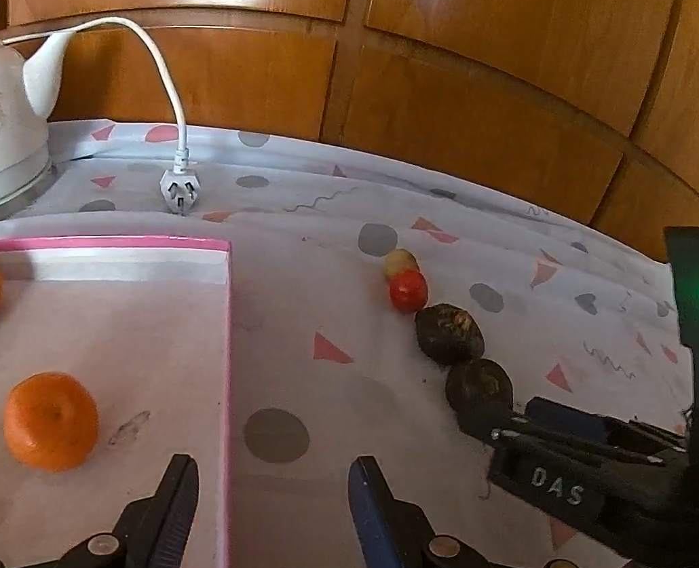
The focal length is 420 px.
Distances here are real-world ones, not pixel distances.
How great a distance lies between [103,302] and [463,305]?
0.245 m

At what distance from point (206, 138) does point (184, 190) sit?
0.310ft

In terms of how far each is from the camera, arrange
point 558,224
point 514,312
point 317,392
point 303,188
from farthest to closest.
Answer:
point 558,224 > point 303,188 > point 514,312 > point 317,392

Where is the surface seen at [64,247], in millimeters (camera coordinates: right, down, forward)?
(-167, -29, 208)

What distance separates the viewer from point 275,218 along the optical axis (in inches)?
11.96

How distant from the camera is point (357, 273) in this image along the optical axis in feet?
0.943

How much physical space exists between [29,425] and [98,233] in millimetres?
157

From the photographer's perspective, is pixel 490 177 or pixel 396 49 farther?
pixel 490 177

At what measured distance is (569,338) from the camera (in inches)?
12.66

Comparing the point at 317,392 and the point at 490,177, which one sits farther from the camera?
the point at 490,177

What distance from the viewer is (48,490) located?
11.8 centimetres

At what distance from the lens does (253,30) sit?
13.84 inches

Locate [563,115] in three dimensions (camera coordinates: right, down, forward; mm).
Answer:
(263, -209, 427)

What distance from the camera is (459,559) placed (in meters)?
0.067

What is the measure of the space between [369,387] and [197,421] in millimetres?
91

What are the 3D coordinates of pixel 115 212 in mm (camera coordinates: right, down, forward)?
(-158, -55, 253)

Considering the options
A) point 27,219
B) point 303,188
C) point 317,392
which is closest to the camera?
point 317,392

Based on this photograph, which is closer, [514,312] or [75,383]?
[75,383]

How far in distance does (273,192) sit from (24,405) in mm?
282

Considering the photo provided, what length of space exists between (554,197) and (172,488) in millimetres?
539

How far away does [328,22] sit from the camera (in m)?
0.360

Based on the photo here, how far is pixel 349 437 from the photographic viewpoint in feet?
0.613

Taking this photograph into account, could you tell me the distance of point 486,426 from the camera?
0.179 meters
